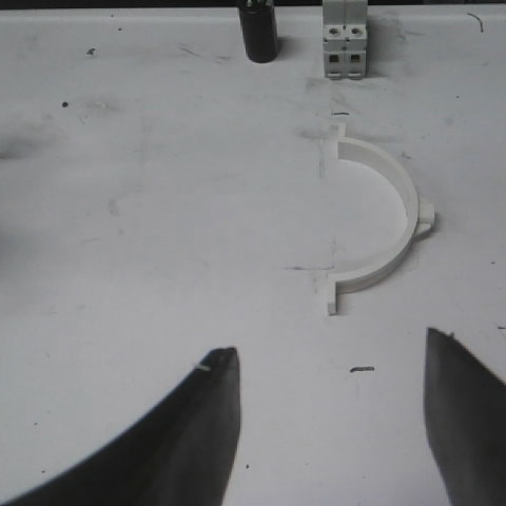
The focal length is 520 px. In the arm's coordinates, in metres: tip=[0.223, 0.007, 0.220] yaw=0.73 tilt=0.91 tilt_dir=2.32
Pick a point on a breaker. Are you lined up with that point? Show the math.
Breaker: pixel (345, 43)
Spot straight below the gripper: (353, 492)
Gap right in the image ~ 0.008 m
Gap up in the image ~ 0.322 m
Image right, in the arm's axes = (cos(yaw), sin(yaw)) = (cos(0.73), sin(0.73)) = (0.745, 0.667)
Image up, in the arm's axes = (-sin(yaw), cos(yaw)) = (-0.667, 0.745)
Move = gap right * image right + gap up * image up = 0.008 * (0.745, 0.667) + 0.322 * (-0.667, 0.745) = (-0.209, 0.245) m
New position = tip + move = (0.223, 0.007) + (-0.209, 0.245) = (0.014, 0.252) m
Distance to move = sqrt((-0.209)**2 + 0.245**2) = 0.322 m
Lined up (within 0.02 m)? 0.322 >= 0.02, so no
